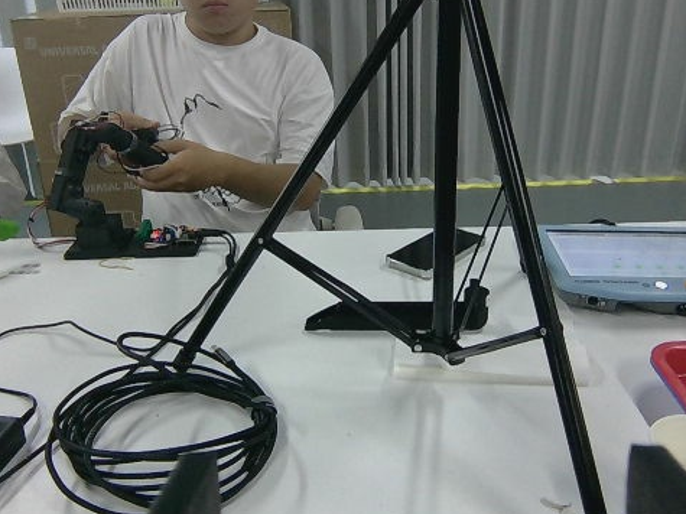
Order the spot at 355,280 and the spot at 210,45 by distance to the camera: which is closest?
the spot at 355,280
Order the spot at 156,208 and the spot at 317,511 by distance to the camera: which is closest?
the spot at 317,511
Order the spot at 46,90 and the spot at 507,140 by distance to the camera: which is closest?
the spot at 507,140
What distance separates the spot at 501,448 from the camera?
approximately 63.1 centimeters
Please determine how far apart the spot at 501,448 and the spot at 156,208 are.
approximately 99.8 centimeters
How far is the spot at 355,280 located from the spot at 507,140?
approximately 44.7 centimeters
Length of the straight line joining the spot at 210,45 and the spot at 46,90?
approximately 120.0 centimeters
